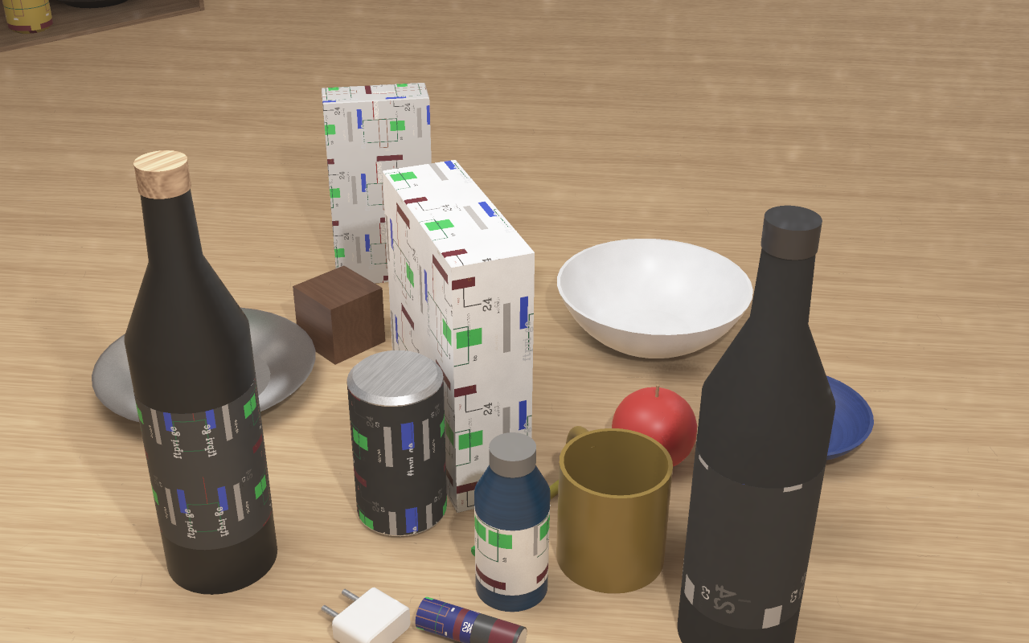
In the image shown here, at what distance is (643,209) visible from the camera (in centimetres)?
133.0

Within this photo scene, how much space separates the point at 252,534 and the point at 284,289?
40.5 centimetres

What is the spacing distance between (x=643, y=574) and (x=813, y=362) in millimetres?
227

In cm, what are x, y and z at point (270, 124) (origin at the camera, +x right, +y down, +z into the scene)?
(-30.8, -24.8, 153.0)

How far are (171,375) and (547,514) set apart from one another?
0.252 metres

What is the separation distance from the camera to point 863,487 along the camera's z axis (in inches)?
36.31

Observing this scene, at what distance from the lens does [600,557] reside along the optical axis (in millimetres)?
808

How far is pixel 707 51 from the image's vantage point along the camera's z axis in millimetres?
1784

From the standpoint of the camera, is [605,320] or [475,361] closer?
[475,361]

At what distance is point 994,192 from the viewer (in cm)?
137.3

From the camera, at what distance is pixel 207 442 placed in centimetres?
75.6

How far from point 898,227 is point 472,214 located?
2.060 ft

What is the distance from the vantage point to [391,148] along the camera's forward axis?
43.91 inches

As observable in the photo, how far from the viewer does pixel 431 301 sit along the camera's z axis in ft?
2.787

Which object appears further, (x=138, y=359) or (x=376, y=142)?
(x=376, y=142)

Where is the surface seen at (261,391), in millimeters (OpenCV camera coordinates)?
(-212, 59, 1019)

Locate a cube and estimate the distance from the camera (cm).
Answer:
[340,313], 104.3 cm

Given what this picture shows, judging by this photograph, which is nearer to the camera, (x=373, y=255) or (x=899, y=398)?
(x=899, y=398)
